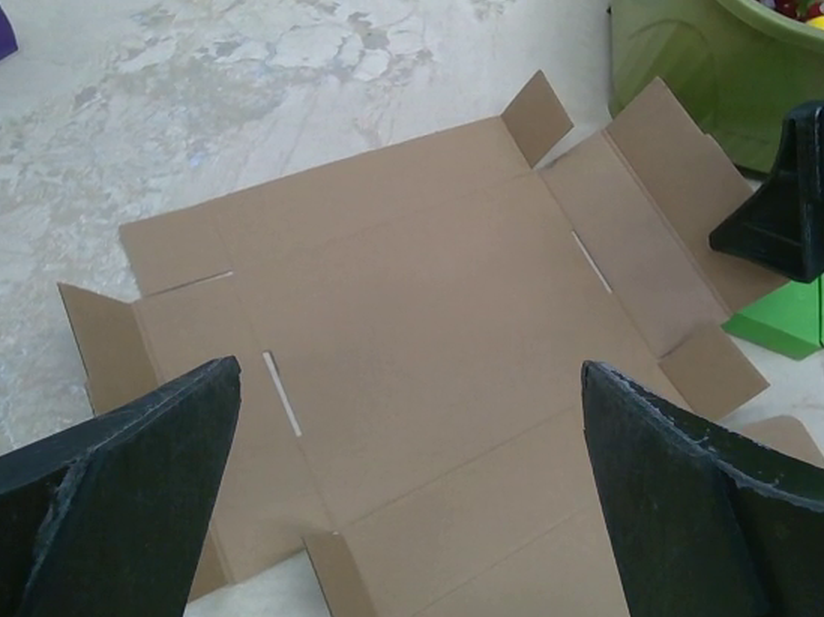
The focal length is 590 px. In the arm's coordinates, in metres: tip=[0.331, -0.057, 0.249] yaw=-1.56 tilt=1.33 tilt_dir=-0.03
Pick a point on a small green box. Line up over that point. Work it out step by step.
Small green box: pixel (785, 322)
Spot straight below the gripper: (350, 493)
Gap right in the picture ≈ 0.323 m
Gap up in the picture ≈ 0.129 m
Picture right, in the arm's axes = (cos(yaw), sin(yaw)) = (cos(-1.56), sin(-1.56)) = (0.011, -1.000)
Picture up, in the arm's axes = (-sin(yaw), cos(yaw)) = (1.000, 0.011)
Move = gap right × picture right + gap up × picture up = 0.323 × (0.011, -1.000) + 0.129 × (1.000, 0.011) = (0.133, -0.322) m
Target = tip + move = (0.331, -0.057) + (0.133, -0.322) = (0.464, -0.379) m
Distance to move = √(0.133² + (-0.322)²) = 0.348 m
Lined up before moving (within 0.02 m)? 0.348 ≥ 0.02, so no
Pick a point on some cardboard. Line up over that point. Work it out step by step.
Cardboard: pixel (412, 296)
Spot straight below the gripper: (350, 493)
Gap right in the picture ≈ 0.034 m
Gap up in the picture ≈ 0.135 m
Picture right, in the arm's axes = (cos(yaw), sin(yaw)) = (cos(-1.56), sin(-1.56)) = (0.011, -1.000)
Picture up, in the arm's axes = (-sin(yaw), cos(yaw)) = (1.000, 0.011)
Move = gap right × picture right + gap up × picture up = 0.034 × (0.011, -1.000) + 0.135 × (1.000, 0.011) = (0.135, -0.033) m
Target = tip + move = (0.331, -0.057) + (0.135, -0.033) = (0.466, -0.090) m
Distance to move = √(0.135² + (-0.033)²) = 0.139 m
Lined up before moving (within 0.02 m)? 0.139 ≥ 0.02, so no
